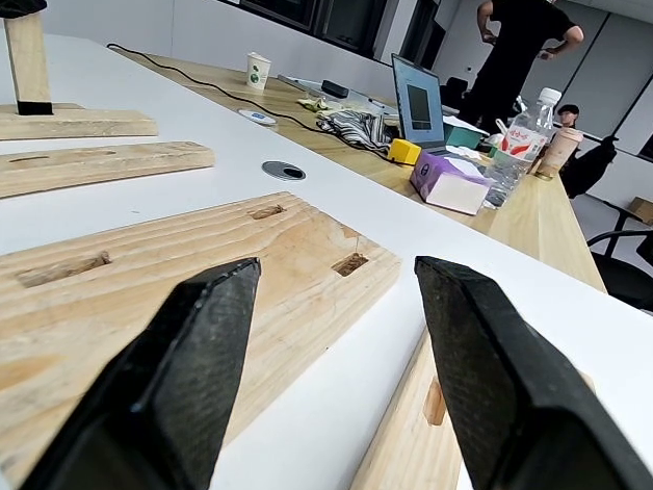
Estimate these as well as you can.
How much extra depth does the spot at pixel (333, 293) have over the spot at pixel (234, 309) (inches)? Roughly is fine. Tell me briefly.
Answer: Around 5 in, I think.
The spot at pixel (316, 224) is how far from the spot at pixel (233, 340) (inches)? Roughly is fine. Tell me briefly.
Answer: 8 in or so.
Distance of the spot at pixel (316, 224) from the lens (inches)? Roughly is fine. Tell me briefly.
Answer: Around 11 in.
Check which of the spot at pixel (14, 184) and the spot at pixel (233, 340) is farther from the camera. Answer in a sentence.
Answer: The spot at pixel (14, 184), it's more distant.
